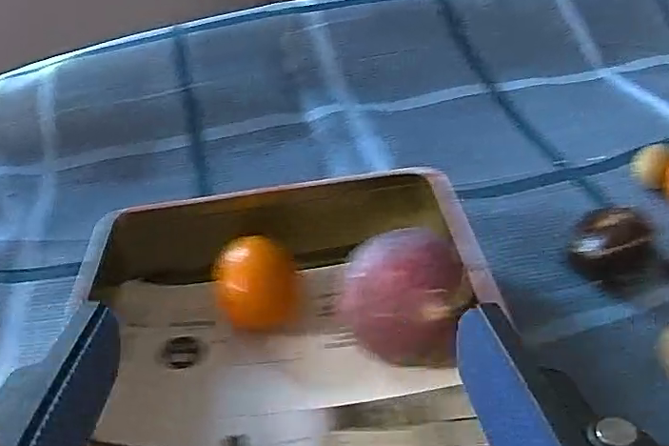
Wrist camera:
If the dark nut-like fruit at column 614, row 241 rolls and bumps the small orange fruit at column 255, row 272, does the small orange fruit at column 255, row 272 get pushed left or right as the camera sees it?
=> left
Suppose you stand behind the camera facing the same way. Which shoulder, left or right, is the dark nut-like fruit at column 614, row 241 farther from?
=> left
